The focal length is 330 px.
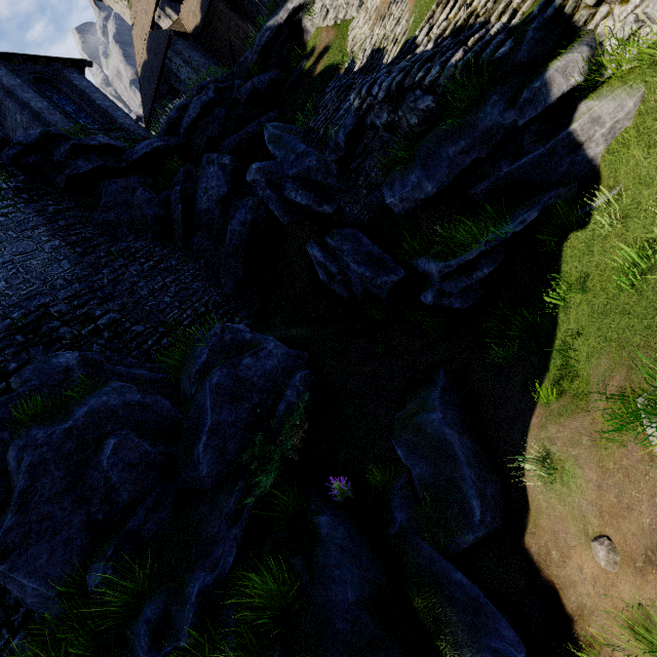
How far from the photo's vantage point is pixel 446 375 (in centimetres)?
807

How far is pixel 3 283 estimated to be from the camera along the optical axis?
11273 mm

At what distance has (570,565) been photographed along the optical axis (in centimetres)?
452

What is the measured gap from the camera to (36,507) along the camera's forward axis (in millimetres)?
6477

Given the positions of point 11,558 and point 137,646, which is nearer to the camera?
point 137,646

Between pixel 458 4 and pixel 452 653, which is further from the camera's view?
pixel 458 4

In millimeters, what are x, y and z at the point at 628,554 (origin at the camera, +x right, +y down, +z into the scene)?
(3319, 2502, 3631)

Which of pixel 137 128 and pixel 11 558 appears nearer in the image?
pixel 11 558

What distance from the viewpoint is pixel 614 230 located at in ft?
17.4

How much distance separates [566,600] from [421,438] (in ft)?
9.25

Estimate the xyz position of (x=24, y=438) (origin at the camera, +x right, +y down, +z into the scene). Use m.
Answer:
(-6.30, 2.28, 6.80)

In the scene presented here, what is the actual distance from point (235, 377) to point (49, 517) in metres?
4.45

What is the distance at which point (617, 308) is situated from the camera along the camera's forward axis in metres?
4.65

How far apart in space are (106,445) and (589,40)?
37.1ft

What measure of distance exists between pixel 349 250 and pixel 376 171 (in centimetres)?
245

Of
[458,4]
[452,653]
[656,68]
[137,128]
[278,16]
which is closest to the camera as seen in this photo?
[452,653]

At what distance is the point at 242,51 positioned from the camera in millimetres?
24172

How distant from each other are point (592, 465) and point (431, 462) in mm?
2489

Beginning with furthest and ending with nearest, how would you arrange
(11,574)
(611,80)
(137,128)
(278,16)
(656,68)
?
(137,128) > (278,16) > (11,574) > (611,80) > (656,68)

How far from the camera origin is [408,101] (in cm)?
756

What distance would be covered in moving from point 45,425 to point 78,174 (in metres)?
12.5

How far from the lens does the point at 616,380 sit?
4148 mm

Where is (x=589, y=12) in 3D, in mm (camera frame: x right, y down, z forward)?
(3986, -4816, 5012)
